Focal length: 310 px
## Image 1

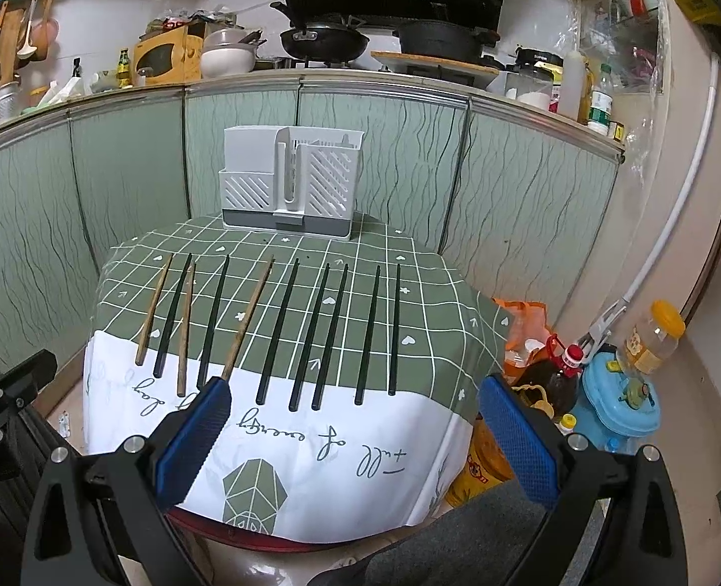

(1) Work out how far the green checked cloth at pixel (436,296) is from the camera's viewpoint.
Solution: It's 41.9 cm away.
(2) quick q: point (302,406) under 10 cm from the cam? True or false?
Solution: False
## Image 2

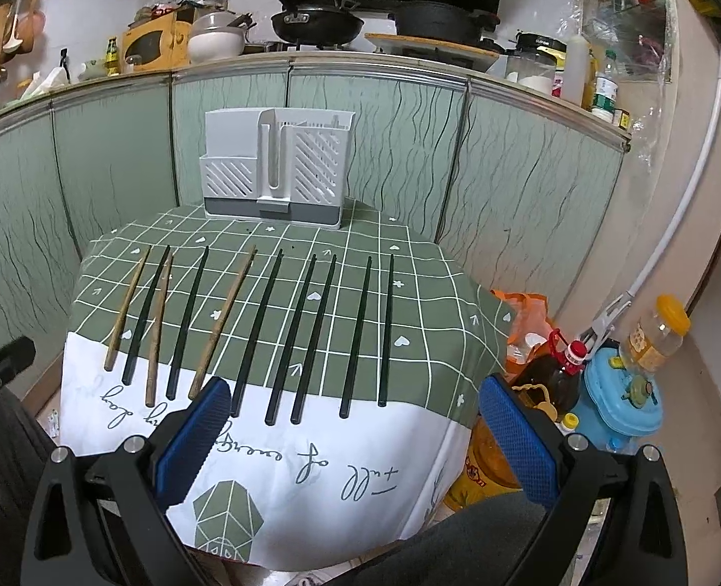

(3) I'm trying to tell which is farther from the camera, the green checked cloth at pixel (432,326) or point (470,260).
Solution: Point (470,260) is further away.
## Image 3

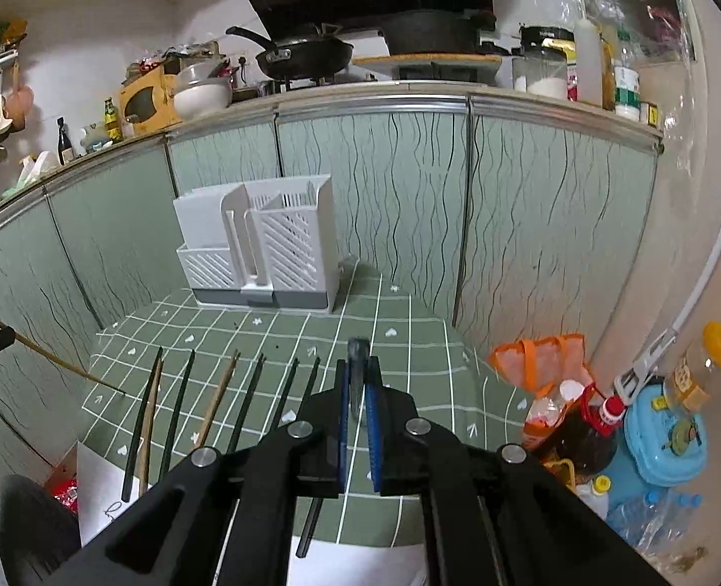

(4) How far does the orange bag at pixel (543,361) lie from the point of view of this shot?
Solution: Roughly 57.8 cm from the viewpoint.
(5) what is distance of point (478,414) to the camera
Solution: The camera is 29.7 cm from point (478,414).
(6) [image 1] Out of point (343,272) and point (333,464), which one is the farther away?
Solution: The more distant is point (343,272).
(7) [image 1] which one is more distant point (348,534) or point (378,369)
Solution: I think point (378,369).
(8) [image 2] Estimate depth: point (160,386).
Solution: Depth: 22.1 cm.
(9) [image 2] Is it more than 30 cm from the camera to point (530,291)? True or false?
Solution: True
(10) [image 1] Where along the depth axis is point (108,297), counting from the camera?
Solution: It's 32.5 cm away.
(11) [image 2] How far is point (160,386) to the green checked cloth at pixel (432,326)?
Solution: Roughly 28.0 cm in a straight line.
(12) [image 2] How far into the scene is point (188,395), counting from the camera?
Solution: About 21.9 cm from the camera.
